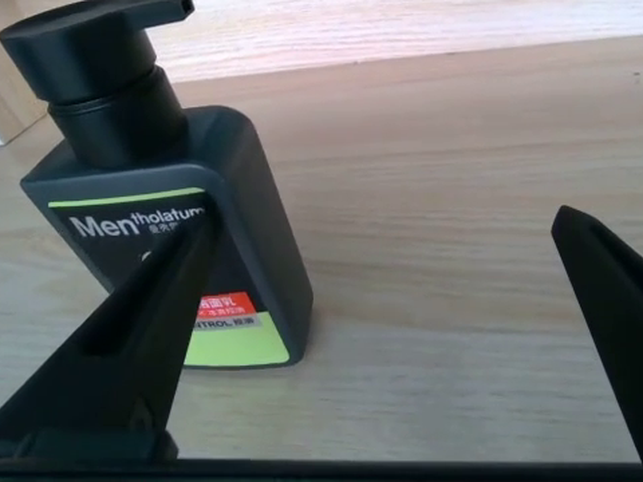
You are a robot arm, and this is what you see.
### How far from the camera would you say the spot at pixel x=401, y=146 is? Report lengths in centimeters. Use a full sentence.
Along the camera's viewing axis, the spot at pixel x=401, y=146 is 28.2 centimeters out.

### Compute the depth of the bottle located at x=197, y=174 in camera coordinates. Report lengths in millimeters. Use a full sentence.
The distance from the camera to the bottle located at x=197, y=174 is 123 millimeters.

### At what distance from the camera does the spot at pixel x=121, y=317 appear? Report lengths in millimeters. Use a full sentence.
From the lens, the spot at pixel x=121, y=317 is about 88 millimeters away.

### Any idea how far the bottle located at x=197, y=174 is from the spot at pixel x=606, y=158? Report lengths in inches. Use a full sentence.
The Euclidean distance from the bottle located at x=197, y=174 to the spot at pixel x=606, y=158 measures 8.6 inches.

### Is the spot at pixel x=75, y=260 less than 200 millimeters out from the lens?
no

